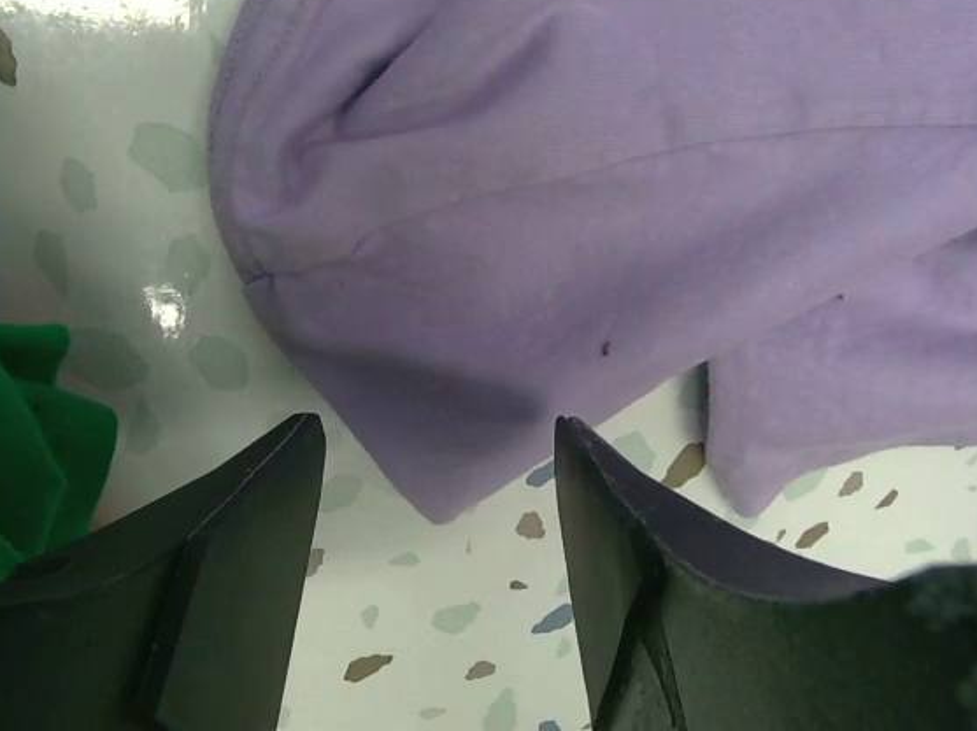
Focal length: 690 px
Give me the side offset to the cloth at (4, 451), measured from the fingertips. left 7.0 centimetres
Give me the side offset to the fabric at (551, 144), measured from the fingertips. right 2.6 centimetres
Along the approach vector, what's the offset from the TCP to the fabric at (551, 144)? 4.9 centimetres
